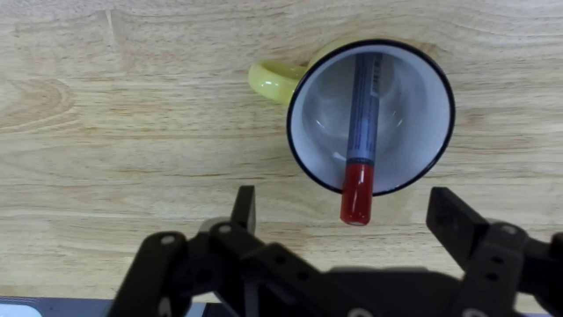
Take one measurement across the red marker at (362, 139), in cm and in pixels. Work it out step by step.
Real span ≈ 1.7 cm
Opposite edges: (348, 138), (376, 141)
Span in pixels = √((376 - 348)² + (141 - 138)²) = 28 px
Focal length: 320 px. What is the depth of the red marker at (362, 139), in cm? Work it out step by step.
Depth = focal length · real span / span in pixels = 320 · 1.7 / 28 = 19.4 cm
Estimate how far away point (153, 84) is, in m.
0.279
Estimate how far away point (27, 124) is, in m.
0.307
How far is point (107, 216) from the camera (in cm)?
34.8
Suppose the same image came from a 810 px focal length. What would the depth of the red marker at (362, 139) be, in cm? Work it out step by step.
Depth = focal length · real span / span in pixels = 810 · 1.7 / 28 = 49.2 cm
